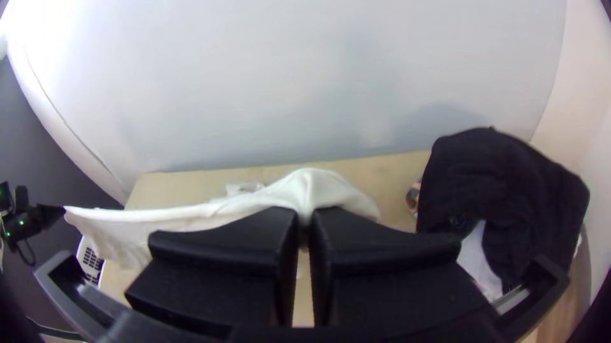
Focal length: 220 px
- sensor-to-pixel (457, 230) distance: 17.9 cm
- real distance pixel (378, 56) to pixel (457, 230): 31.0 cm
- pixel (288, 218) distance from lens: 6.9 cm
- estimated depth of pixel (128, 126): 52.8 cm
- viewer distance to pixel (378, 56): 35.7 cm
